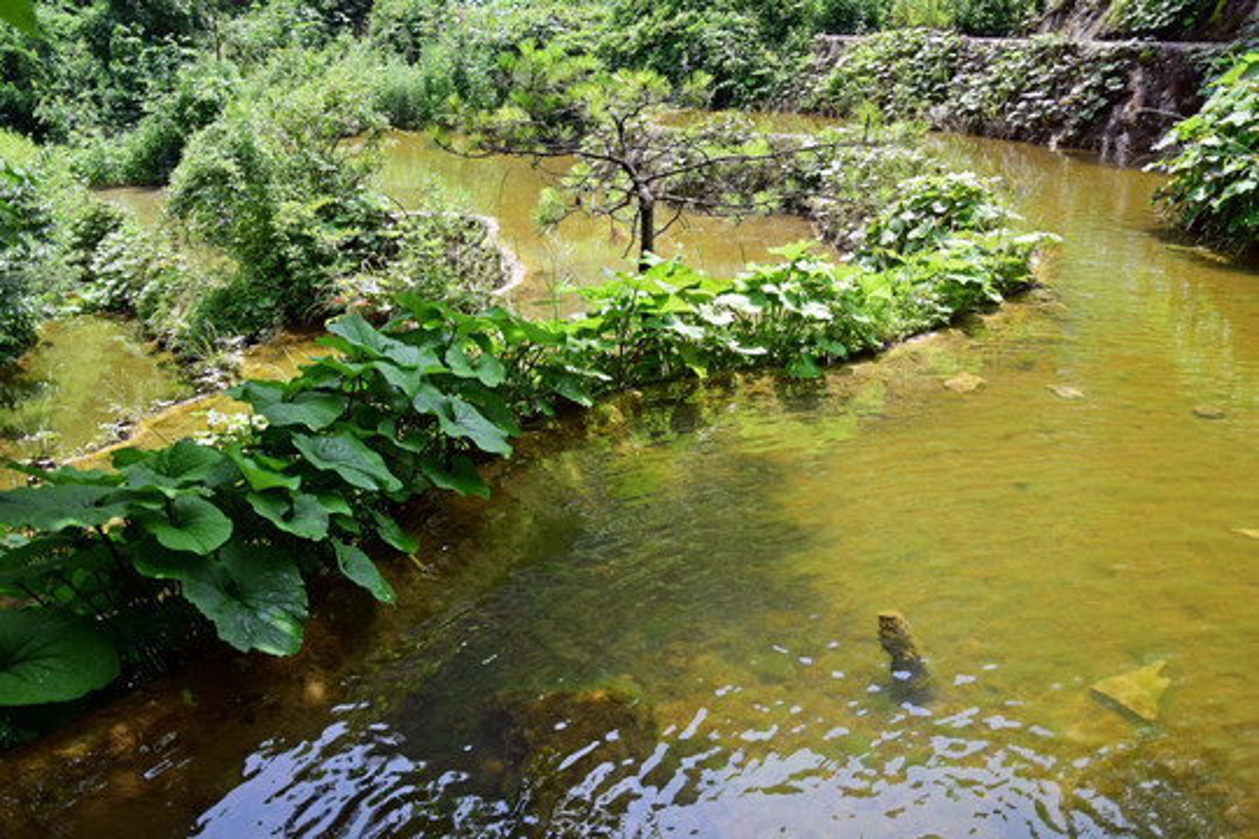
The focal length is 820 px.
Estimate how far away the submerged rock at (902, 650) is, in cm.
234.1
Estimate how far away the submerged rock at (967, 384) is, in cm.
452.7
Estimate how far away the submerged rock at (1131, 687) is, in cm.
215.6
